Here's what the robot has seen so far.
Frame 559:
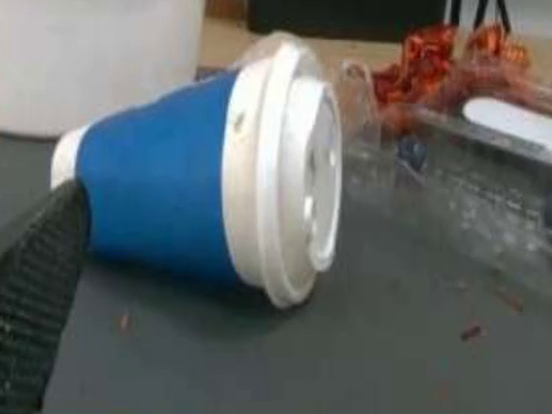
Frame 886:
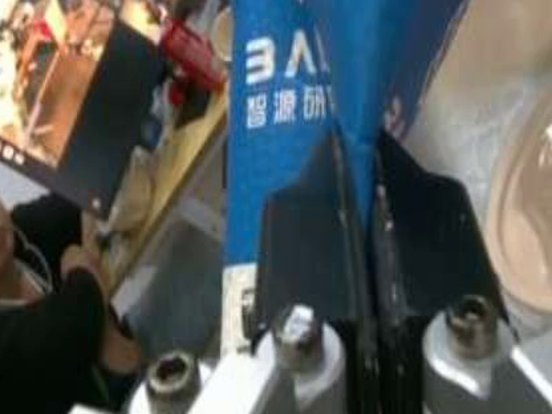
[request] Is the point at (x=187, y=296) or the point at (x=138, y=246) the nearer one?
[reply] The point at (x=138, y=246).
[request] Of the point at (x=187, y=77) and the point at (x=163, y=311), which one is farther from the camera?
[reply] The point at (x=163, y=311) is more distant.
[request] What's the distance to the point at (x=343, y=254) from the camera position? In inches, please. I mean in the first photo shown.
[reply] Estimated at 13.4 inches.
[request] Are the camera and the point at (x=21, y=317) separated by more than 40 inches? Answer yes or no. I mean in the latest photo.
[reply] yes
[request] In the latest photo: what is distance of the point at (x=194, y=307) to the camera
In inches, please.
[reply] Around 68.5 inches.
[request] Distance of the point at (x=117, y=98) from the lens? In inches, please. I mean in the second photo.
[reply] It's about 50.9 inches away.
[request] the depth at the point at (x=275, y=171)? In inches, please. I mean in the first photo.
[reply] I'd say 9.9 inches.
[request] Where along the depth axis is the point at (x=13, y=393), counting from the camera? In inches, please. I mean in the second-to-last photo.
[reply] Around 3.7 inches.
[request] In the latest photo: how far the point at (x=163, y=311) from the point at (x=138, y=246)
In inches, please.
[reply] Approximately 14.5 inches.
